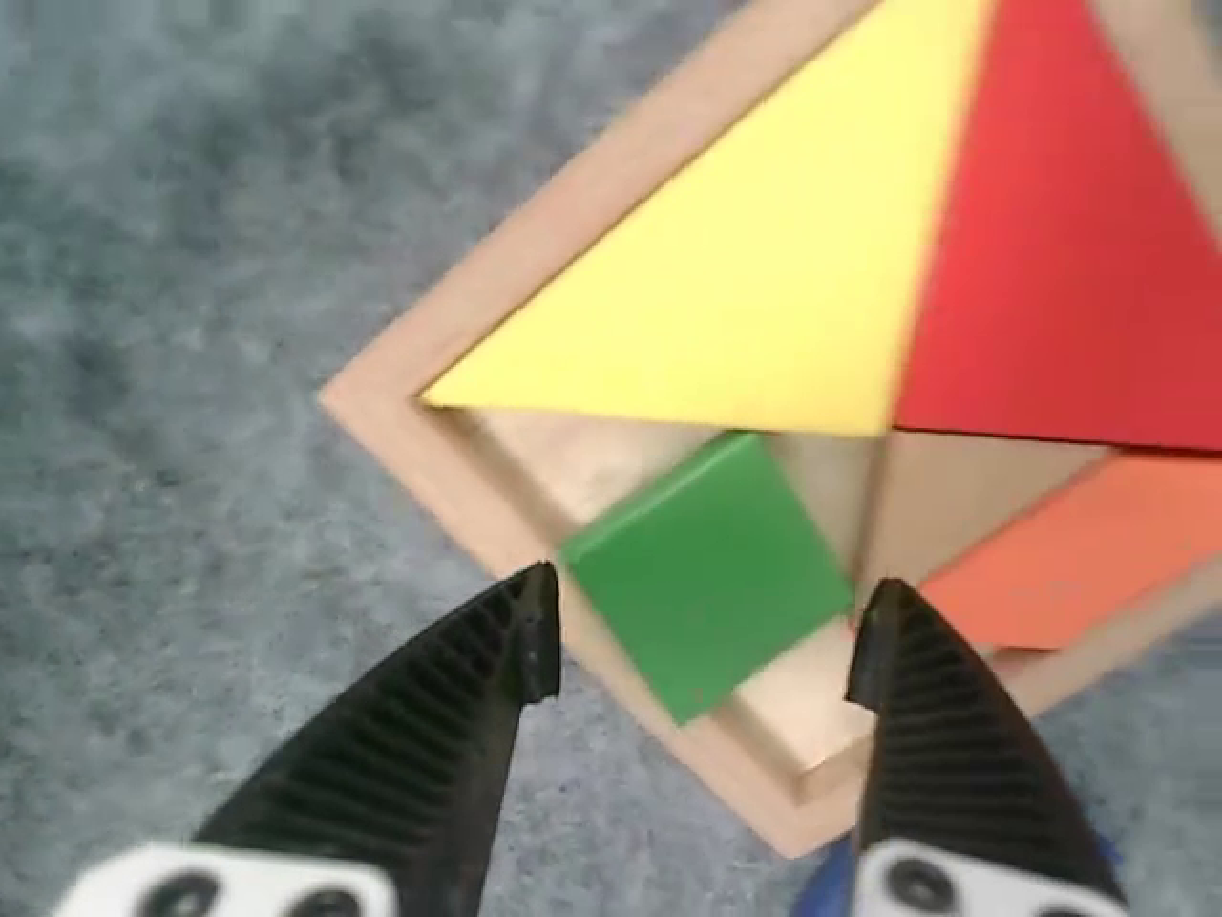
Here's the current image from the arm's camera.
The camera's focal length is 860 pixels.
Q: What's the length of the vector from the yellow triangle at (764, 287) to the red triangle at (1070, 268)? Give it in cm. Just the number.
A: 4.2
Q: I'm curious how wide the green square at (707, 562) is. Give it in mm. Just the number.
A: 37
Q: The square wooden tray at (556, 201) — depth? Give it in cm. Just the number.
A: 11.9
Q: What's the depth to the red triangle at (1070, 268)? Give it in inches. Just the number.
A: 4.8
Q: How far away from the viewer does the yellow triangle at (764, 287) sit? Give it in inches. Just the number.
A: 4.8
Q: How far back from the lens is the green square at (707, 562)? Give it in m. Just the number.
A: 0.138
